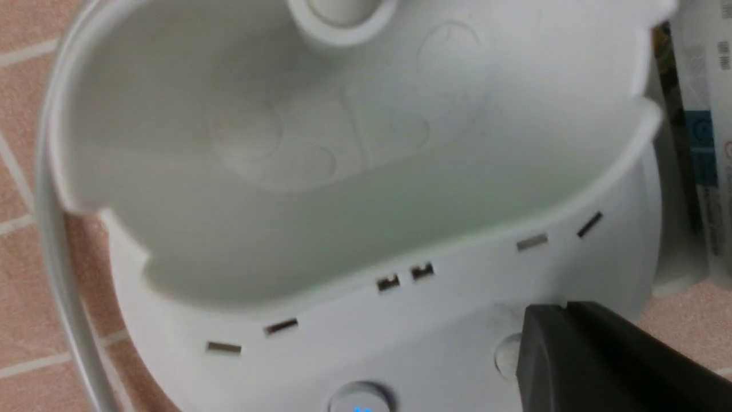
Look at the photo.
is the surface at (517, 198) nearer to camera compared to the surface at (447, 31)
Yes
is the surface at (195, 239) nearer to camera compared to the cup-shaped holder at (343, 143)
Yes
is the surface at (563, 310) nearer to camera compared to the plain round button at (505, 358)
Yes
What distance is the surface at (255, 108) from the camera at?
114 millimeters
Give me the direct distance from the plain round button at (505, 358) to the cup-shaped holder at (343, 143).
68 millimeters
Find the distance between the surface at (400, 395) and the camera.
130 millimeters
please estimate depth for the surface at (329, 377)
127 millimeters
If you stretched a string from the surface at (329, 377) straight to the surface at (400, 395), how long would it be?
19 millimeters
